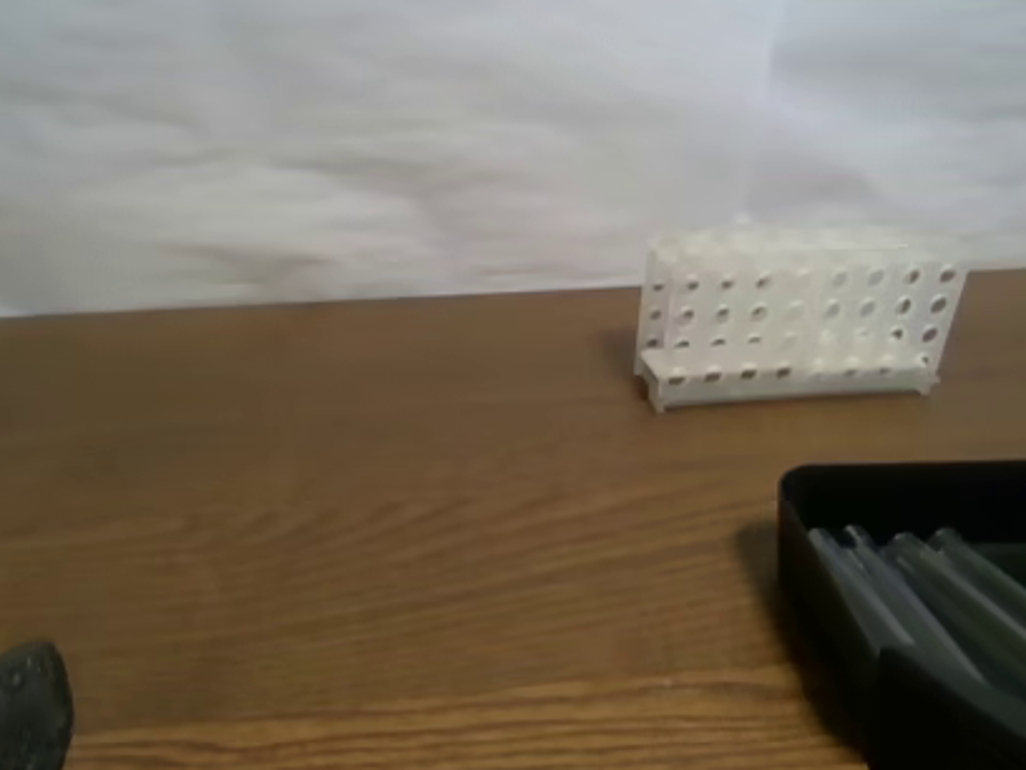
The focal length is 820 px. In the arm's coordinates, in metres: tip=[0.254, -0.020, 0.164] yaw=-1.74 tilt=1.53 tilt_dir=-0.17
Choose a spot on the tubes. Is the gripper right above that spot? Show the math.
Tubes: at (981, 617)
Going straight down, the gripper lands: below the image
Gap right in the image ≈ 0.203 m
Gap up in the image ≈ 0.194 m
Image right, in the arm's axes = (cos(yaw), sin(yaw)) = (cos(-1.74), sin(-1.74)) = (-0.168, -0.986)
Image up, in the arm's axes = (-sin(yaw), cos(yaw)) = (0.986, -0.168)
Move = gap right × image right + gap up × image up = 0.203 × (-0.168, -0.986) + 0.194 × (0.986, -0.168) = (0.157, -0.233) m
New position = tip + move = (0.254, -0.020) + (0.157, -0.233) = (0.411, -0.253) m
Length of the move = √(0.157² + (-0.233)²) = 0.281 m
Lined up (within 0.02 m)? 0.281 ≥ 0.02, so no
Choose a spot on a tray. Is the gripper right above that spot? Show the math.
Tray: at (1004, 481)
Going straight down, the gripper lands: below the image
Gap right in the image ≈ 0.227 m
Gap up in the image ≈ 0.244 m
Image right, in the arm's axes = (cos(yaw), sin(yaw)) = (cos(-1.74), sin(-1.74)) = (-0.168, -0.986)
Image up, in the arm's axes = (-sin(yaw), cos(yaw)) = (0.986, -0.168)
Move = gap right × image right + gap up × image up = 0.227 × (-0.168, -0.986) + 0.244 × (0.986, -0.168) = (0.202, -0.265) m
New position = tip + move = (0.254, -0.020) + (0.202, -0.265) = (0.456, -0.285) m
Length of the move = √(0.202² + (-0.265)²) = 0.333 m
Lined up (within 0.02 m)? 0.333 ≥ 0.02, so no
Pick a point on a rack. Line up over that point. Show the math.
Rack: at (798, 318)
Going straight down, the gripper lands: below the image
Gap right in the image ≈ 0.171 m
Gap up in the image ≈ 0.373 m
Image right, in the arm's axes = (cos(yaw), sin(yaw)) = (cos(-1.74), sin(-1.74)) = (-0.168, -0.986)
Image up, in the arm's axes = (-sin(yaw), cos(yaw)) = (0.986, -0.168)
Move = gap right × image right + gap up × image up = 0.171 × (-0.168, -0.986) + 0.373 × (0.986, -0.168) = (0.339, -0.231) m
New position = tip + move = (0.254, -0.020) + (0.339, -0.231) = (0.593, -0.251) m
Length of the move = √(0.339² + (-0.231)²) = 0.410 m
Lined up before moving (within 0.02 m)? 0.410 ≥ 0.02, so no
